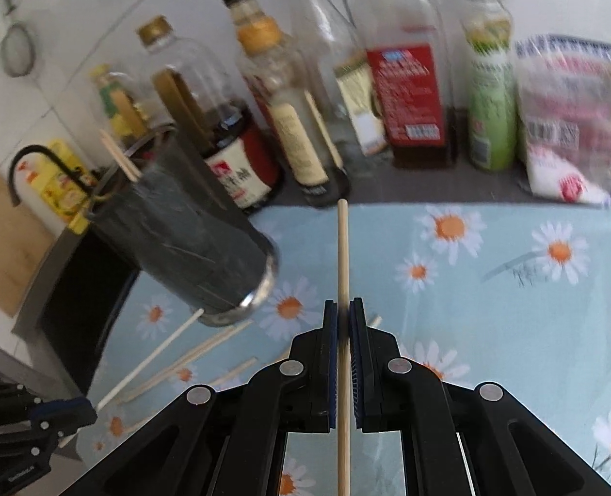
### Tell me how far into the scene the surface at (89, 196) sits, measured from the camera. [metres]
0.567 m

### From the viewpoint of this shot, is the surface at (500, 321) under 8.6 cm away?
no

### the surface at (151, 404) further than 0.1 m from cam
yes

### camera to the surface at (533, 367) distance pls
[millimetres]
149 mm

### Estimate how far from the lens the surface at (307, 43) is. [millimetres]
216 mm

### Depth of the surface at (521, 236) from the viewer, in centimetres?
20.7 cm

